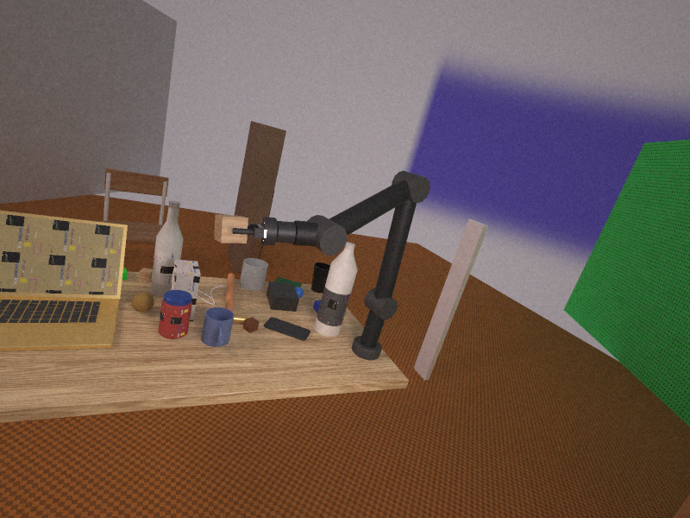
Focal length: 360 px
the ball at (142, 302) vs the box at (282, 296) farther - The box
the phone at (287, 328)/the mug at (254, 274) farther from lens - The mug
the surface at (130, 277) distance from viewpoint - 122 centimeters
nearer the camera, the surface at (133, 290) or the surface at (238, 285) - The surface at (133, 290)
viewer distance to the surface at (354, 206) - 87 centimeters
